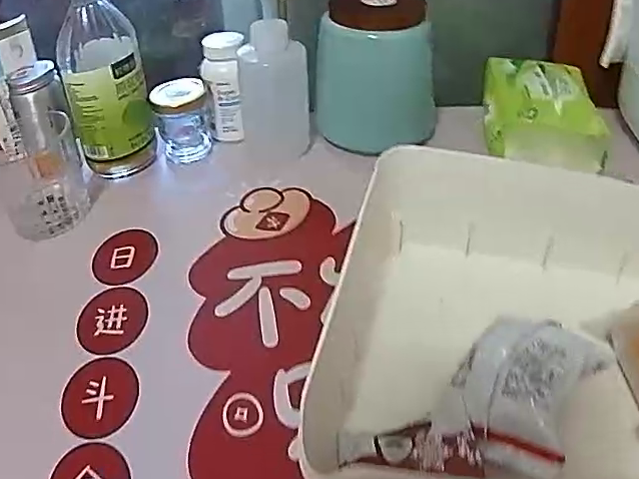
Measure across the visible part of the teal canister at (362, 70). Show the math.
Real span ≈ 10.2 cm
Endpoints: (316, 70), (432, 70)
Span in the image = 432 − 316 = 116 px
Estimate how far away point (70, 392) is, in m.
0.378
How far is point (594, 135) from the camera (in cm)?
49.5
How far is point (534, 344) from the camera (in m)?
0.345
